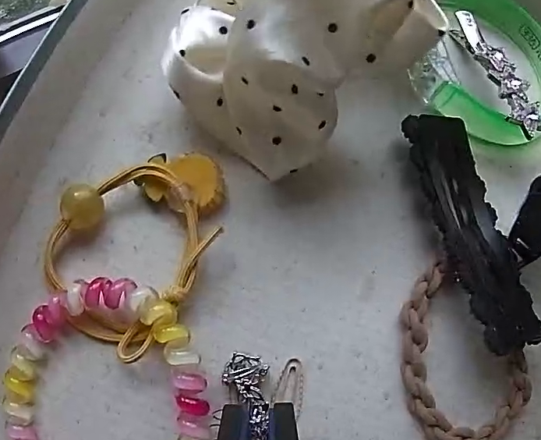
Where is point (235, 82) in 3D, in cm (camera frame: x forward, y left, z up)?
(12.3, 0.9, 3.6)

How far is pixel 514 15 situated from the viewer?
177mm

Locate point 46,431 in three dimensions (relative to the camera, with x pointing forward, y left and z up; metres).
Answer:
(0.118, 0.065, -0.059)

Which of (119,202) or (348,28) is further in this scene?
(119,202)

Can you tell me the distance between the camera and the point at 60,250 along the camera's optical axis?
0.14 meters

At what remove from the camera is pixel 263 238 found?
143mm

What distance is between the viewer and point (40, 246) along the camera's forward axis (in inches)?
5.34

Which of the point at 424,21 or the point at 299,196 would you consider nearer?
the point at 424,21

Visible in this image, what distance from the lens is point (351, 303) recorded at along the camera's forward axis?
0.458ft

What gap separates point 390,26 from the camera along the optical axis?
4.21 inches

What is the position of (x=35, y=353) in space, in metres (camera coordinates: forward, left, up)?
(0.122, 0.068, -0.036)

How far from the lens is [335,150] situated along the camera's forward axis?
15.5 centimetres

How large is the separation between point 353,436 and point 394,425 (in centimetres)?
1.3

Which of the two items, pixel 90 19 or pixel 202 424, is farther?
pixel 90 19

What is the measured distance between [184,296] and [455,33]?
146 millimetres

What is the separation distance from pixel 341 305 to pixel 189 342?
0.05 metres

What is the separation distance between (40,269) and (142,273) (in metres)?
0.03

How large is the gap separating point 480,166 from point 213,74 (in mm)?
97

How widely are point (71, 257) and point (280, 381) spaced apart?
7.2 cm

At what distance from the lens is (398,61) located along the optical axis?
0.12 meters

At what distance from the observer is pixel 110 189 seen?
139 mm
